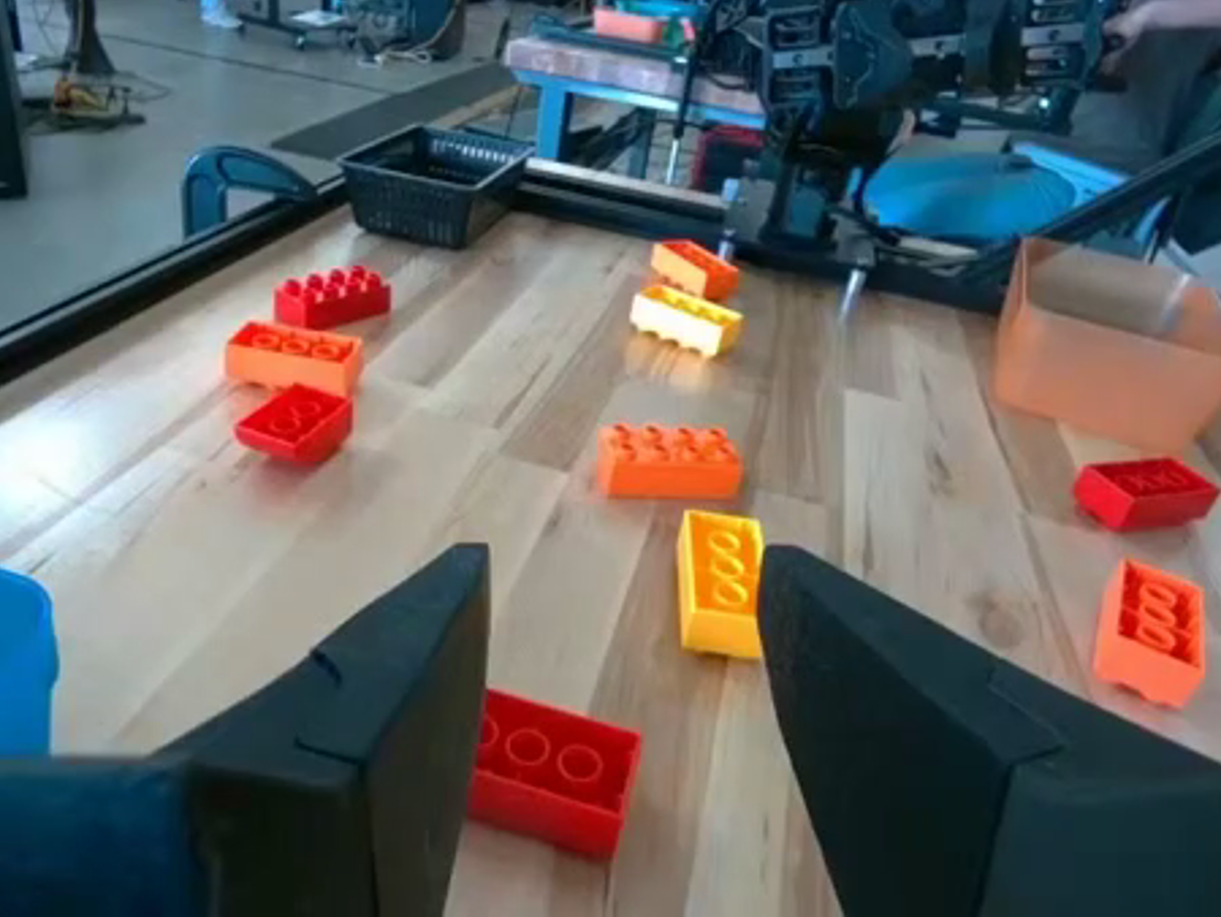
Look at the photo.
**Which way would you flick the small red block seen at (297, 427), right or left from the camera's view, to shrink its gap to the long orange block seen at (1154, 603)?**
Right.

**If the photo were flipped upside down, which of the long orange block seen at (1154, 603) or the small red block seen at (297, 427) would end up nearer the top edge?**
The long orange block.

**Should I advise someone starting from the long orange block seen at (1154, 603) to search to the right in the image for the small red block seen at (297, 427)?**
No.

